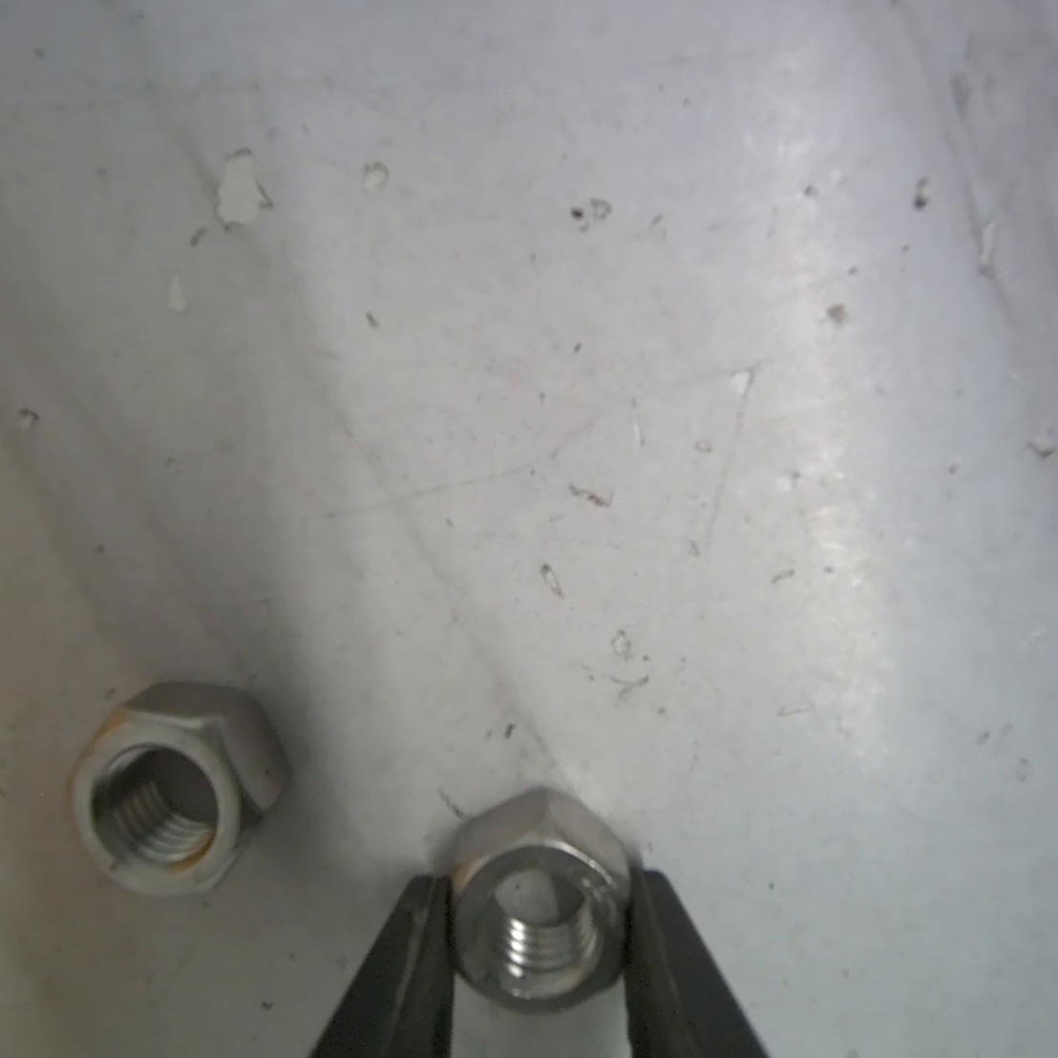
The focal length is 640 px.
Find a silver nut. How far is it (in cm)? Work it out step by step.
Location: (536, 863)
Edges: (454, 900), (628, 900)
Size in pixels = 628 - 454 = 174 px
Actual size ~ 2.3 cm
Distance from the camera = focal length * actual size / size in pixels = 640 * 2.3 / 174 = 8.5 cm
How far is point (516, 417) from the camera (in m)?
0.087
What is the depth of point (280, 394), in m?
0.087
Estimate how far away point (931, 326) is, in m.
0.087
